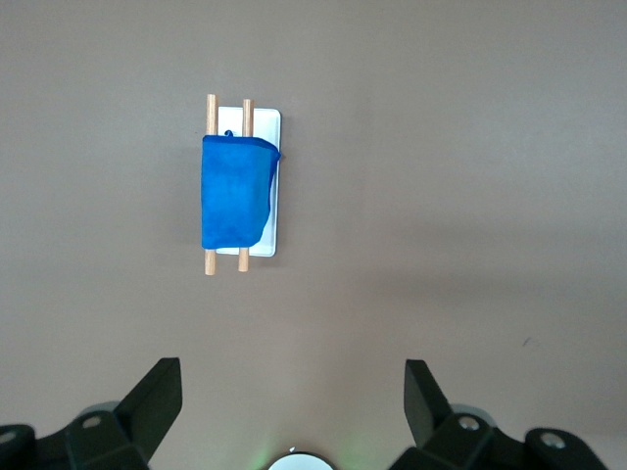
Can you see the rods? Yes
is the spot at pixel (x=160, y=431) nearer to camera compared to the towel Yes
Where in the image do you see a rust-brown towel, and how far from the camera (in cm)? Can't see any rust-brown towel
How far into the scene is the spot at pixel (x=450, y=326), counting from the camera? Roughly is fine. About 66 cm
